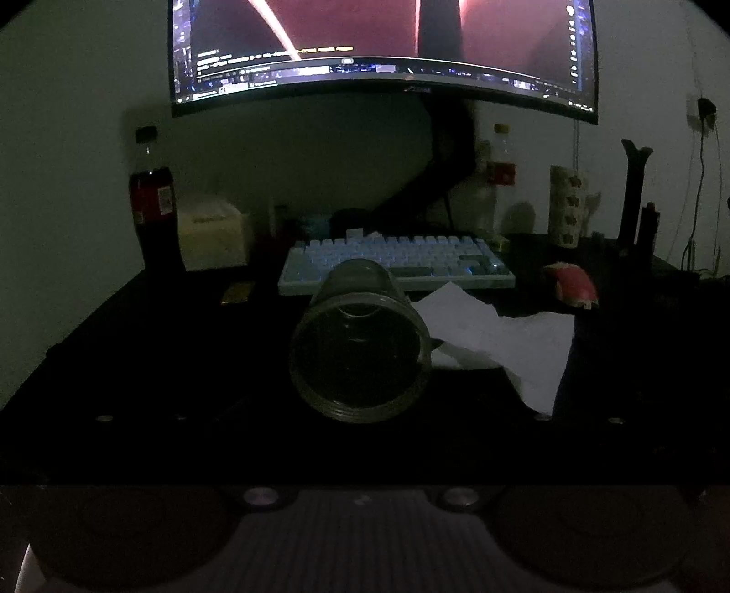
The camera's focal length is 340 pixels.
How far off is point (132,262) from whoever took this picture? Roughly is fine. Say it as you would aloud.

six hundred sixty-six millimetres

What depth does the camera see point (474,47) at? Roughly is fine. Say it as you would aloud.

three hundred seventeen millimetres

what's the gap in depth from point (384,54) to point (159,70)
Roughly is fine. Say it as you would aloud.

one hundred fifty-six millimetres

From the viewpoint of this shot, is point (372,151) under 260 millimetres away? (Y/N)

N

